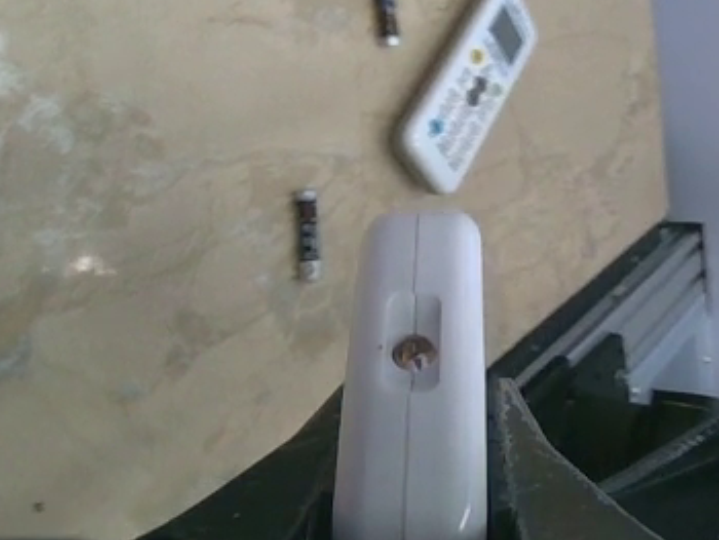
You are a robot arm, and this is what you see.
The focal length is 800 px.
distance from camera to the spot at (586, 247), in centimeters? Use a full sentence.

Seen from the camera, the spot at (586, 247) lies at a depth of 58.7cm.

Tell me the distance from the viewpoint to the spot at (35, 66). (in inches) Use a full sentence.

Measured from the camera, the spot at (35, 66) is 11.4in away.

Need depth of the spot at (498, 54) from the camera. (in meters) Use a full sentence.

The range from the camera to the spot at (498, 54) is 0.445m.

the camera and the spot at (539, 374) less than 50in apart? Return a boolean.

true

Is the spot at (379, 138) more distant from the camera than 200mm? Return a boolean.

true

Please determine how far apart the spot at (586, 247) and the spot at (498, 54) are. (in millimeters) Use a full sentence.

A string stretched from the spot at (586, 247) to the spot at (498, 54) would measure 199mm.

